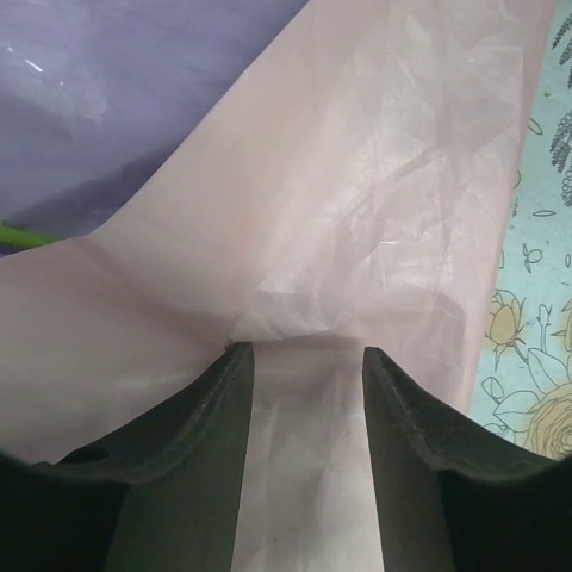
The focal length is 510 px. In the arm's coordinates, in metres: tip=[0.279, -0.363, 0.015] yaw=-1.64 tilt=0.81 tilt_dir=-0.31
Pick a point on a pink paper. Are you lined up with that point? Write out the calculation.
Pink paper: pixel (305, 238)
Where the gripper would land if lowered straight down: (307, 353)
Offset right in the image: about -0.001 m
Offset up in the image: about 0.033 m
Image right, in the arm's axes = (cos(yaw), sin(yaw)) = (cos(-1.64), sin(-1.64)) = (-0.069, -0.998)
Image up, in the arm's axes = (-sin(yaw), cos(yaw)) = (0.998, -0.069)
Move = offset right * image right + offset up * image up = -0.001 * (-0.069, -0.998) + 0.033 * (0.998, -0.069) = (0.033, -0.001) m
Target = tip + move = (0.279, -0.363) + (0.033, -0.001) = (0.312, -0.364) m
Length of the move = sqrt(0.033^2 + (-0.001)^2) = 0.033 m
Lined up (within 0.02 m)? 0.033 >= 0.02, so no
